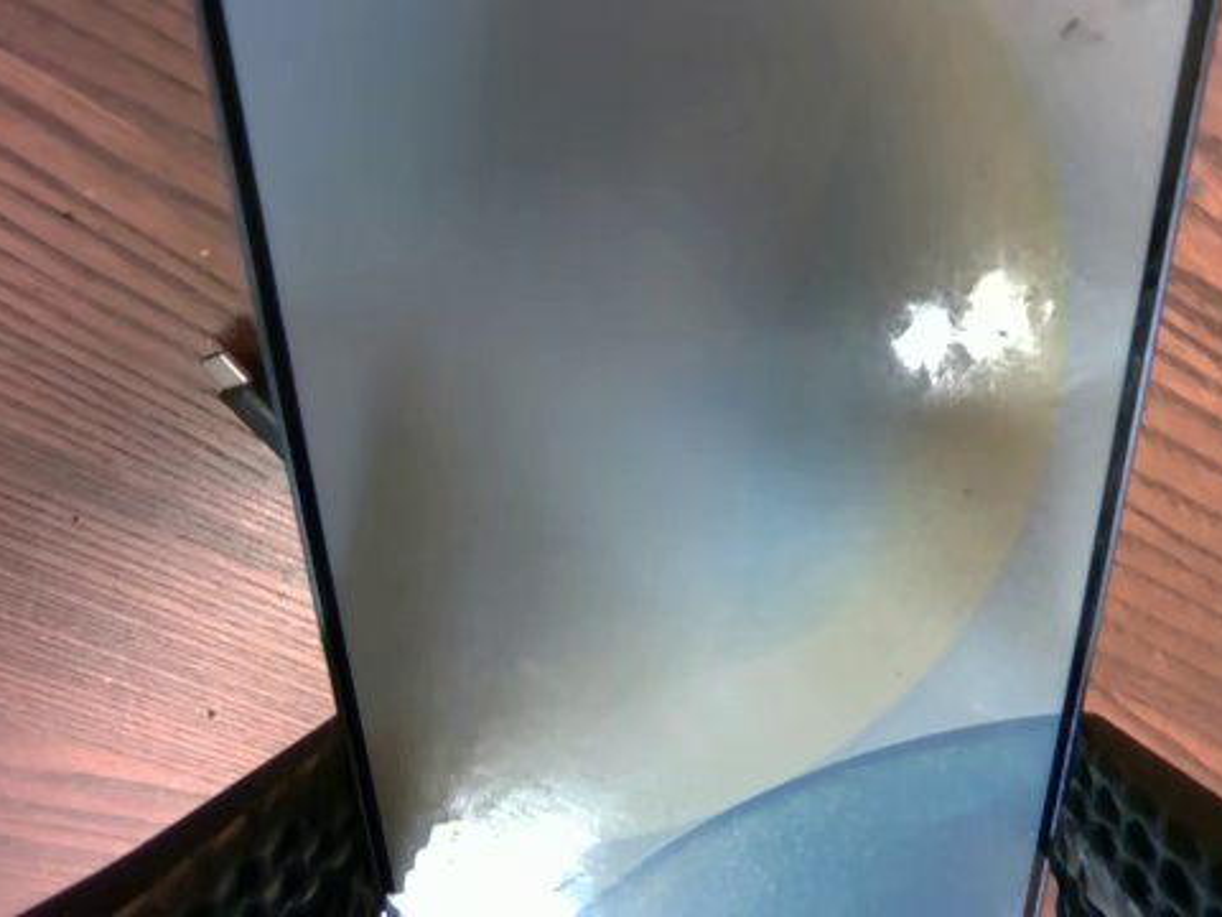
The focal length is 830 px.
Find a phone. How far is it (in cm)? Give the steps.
Pixel: (709, 263)
Opposite edges: (288, 458), (1129, 458)
Size in pixels = 1129 - 288 = 841 px
Real size ≈ 6.8 cm
Distance = focal length × real size / size in pixels = 830 × 6.8 / 841 = 6.7 cm
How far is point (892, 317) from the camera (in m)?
0.06
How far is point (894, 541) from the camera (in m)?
0.07
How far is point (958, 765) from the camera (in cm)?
8.0
